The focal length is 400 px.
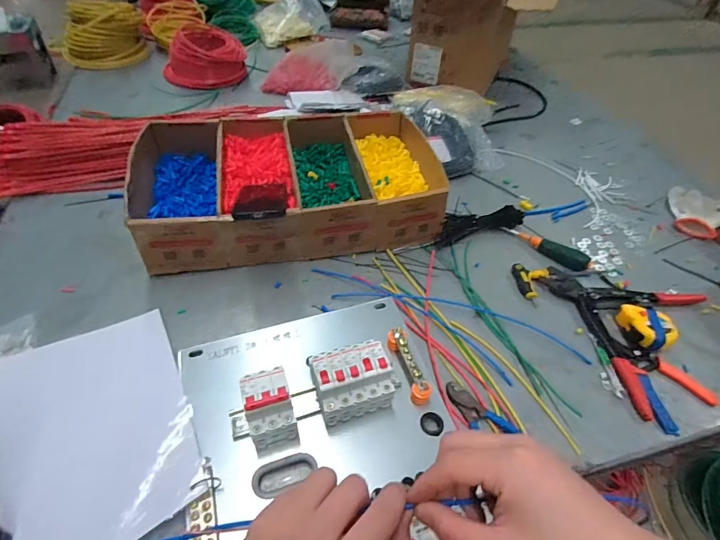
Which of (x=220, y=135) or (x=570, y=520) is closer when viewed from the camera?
(x=570, y=520)

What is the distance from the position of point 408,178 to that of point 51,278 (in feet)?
2.103

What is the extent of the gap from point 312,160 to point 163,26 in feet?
3.283

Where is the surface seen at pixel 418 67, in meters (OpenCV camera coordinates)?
(0.177, -0.617, 1.226)

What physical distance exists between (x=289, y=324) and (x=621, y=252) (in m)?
0.669

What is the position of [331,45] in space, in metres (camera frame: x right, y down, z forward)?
(-0.081, -0.644, 1.152)

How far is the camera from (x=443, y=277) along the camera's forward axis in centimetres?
69.5

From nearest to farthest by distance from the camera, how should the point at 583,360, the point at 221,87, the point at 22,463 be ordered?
the point at 22,463 → the point at 583,360 → the point at 221,87

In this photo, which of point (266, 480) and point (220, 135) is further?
point (220, 135)

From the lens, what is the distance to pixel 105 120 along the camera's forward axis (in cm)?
101.5

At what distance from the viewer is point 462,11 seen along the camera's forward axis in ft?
3.753

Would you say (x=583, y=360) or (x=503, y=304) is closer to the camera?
(x=583, y=360)

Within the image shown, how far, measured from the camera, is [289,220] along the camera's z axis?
0.642 meters

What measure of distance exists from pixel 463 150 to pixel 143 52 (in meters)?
1.153

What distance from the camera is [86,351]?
0.539m

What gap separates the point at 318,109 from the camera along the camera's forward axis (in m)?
1.052

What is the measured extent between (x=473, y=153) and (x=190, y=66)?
861 millimetres

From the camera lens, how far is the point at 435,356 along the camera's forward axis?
0.589m

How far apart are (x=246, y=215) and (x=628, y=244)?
0.751 metres

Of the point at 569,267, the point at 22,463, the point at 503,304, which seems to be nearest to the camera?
the point at 22,463

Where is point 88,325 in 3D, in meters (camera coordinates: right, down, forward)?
(-0.411, 0.084, 0.607)

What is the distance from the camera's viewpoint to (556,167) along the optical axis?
101.0cm

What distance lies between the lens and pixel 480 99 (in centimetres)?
112.9
